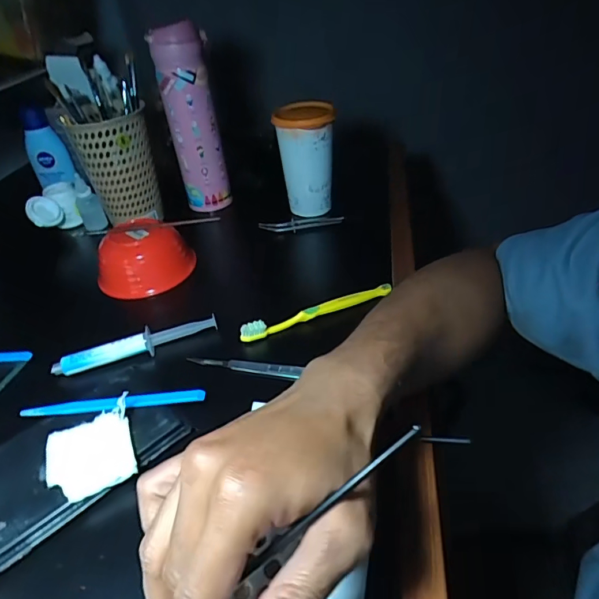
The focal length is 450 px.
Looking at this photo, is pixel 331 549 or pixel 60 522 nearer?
pixel 331 549

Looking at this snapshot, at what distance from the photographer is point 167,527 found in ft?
0.698

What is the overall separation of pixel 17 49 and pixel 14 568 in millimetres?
646

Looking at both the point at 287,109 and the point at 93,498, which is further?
the point at 287,109

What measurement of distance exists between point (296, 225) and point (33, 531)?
401 mm

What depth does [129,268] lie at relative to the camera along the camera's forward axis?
481 millimetres

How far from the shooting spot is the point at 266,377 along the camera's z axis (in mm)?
383

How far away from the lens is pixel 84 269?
642mm

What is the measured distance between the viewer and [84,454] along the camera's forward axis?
316mm

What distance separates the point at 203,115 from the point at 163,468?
0.449 meters

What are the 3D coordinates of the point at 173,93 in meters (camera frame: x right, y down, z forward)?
(-0.150, -0.245, 0.541)

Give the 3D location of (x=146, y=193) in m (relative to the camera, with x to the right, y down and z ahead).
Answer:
(-0.197, -0.137, 0.588)

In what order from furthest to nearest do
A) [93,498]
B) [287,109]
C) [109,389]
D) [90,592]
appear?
1. [287,109]
2. [109,389]
3. [93,498]
4. [90,592]

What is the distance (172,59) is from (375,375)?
18.17 inches

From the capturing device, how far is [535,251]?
350mm

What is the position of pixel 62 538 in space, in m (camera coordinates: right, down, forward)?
(-0.149, 0.150, 0.286)

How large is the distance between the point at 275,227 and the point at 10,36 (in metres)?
0.444

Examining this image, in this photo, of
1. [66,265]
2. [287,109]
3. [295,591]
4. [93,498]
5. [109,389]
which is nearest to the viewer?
[295,591]

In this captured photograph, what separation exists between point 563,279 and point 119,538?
34.7cm

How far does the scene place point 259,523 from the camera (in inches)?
7.28

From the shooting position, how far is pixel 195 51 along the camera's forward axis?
0.527 metres

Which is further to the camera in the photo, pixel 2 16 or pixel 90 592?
pixel 2 16

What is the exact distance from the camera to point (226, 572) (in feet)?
0.592
